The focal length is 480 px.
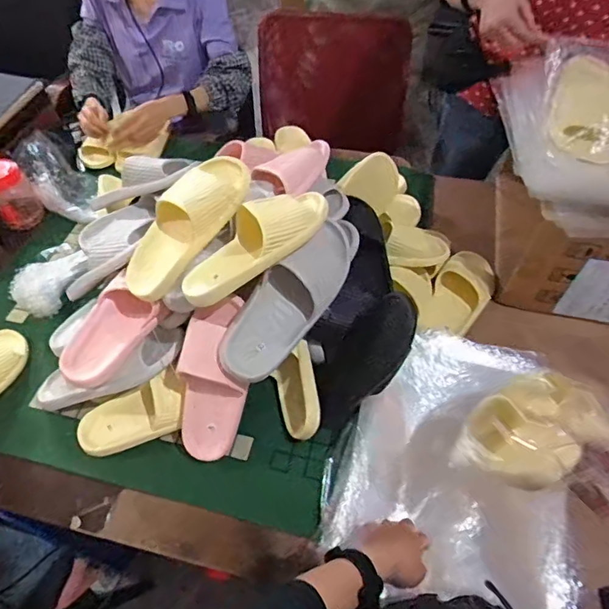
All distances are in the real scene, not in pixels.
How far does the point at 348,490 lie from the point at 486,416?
0.224 meters

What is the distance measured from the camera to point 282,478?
0.744 meters

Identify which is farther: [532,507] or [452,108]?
[452,108]

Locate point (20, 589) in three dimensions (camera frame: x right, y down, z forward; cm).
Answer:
(-48.4, 48.5, 81.7)

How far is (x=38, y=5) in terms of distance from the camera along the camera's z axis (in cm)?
151.2

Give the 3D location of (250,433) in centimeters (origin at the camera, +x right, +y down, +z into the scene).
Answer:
(-8.7, 20.9, 77.6)

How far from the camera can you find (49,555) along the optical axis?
0.857 meters

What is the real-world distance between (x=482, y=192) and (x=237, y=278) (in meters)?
0.703

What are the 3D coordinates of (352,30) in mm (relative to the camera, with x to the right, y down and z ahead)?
(126, -713, 1251)

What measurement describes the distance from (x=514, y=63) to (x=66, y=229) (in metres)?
0.933

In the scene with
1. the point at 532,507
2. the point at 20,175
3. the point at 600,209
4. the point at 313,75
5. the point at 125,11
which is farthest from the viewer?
the point at 313,75

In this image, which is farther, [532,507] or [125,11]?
[125,11]

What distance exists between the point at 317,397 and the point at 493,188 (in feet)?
2.199

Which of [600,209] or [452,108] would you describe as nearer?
[600,209]

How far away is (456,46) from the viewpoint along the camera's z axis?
1.053m

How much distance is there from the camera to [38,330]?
885 millimetres

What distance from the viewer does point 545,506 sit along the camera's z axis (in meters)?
0.644

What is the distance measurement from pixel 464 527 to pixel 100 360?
56.9cm

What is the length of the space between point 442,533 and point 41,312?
0.787 metres

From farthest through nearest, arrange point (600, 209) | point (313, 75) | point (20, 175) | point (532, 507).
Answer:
point (313, 75) → point (20, 175) → point (600, 209) → point (532, 507)

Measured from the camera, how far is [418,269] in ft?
3.011

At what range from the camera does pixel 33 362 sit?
0.848 m

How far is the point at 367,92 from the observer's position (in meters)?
1.368
